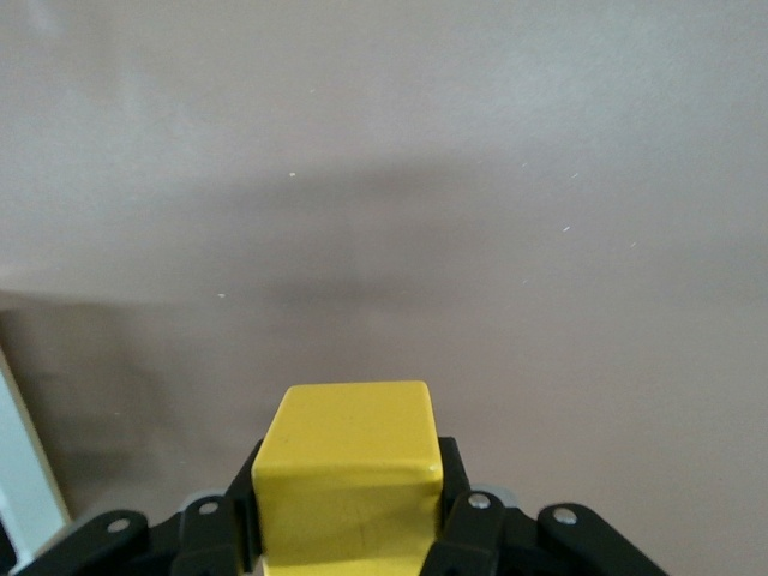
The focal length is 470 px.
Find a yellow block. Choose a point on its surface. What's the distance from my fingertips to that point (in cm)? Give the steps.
Where the fingertips would meet: pixel (356, 458), depth ~ 16.4 cm
Yellow block: pixel (348, 471), depth ~ 12.1 cm
Ahead = object depth - fingertip depth = 12.1 - 16.4 = -4.3 cm
Right of the fingertips ~ 0.1 cm
Down from the fingertips ~ -1.3 cm
Straight-line distance = sqrt(ahead**2 + right**2 + down**2) = sqrt((-4.3)**2 + 0.1**2 + (-1.3)**2) = 4.5 cm
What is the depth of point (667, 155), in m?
0.379
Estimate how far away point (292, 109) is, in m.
0.422
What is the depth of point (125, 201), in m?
0.481
